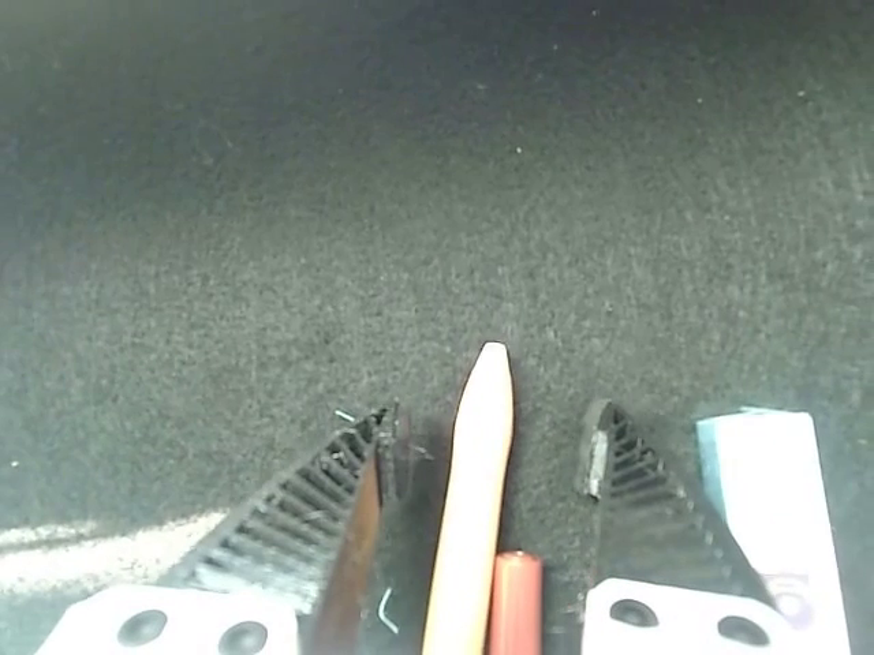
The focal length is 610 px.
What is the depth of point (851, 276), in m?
0.138
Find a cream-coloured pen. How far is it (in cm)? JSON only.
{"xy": [478, 471], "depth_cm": 13.0}
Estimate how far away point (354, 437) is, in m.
0.123
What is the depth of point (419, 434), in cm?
14.5
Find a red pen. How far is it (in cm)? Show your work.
Pixel: (515, 599)
Opposite edges: (491, 602), (540, 603)
Size in the image = sqrt((540 - 491)^2 + (603 - 602)^2) = 49 px
Physical size: about 1.0 cm
Distance = focal length * physical size / size in the image = 610 * 1.0 / 49 = 12.4 cm
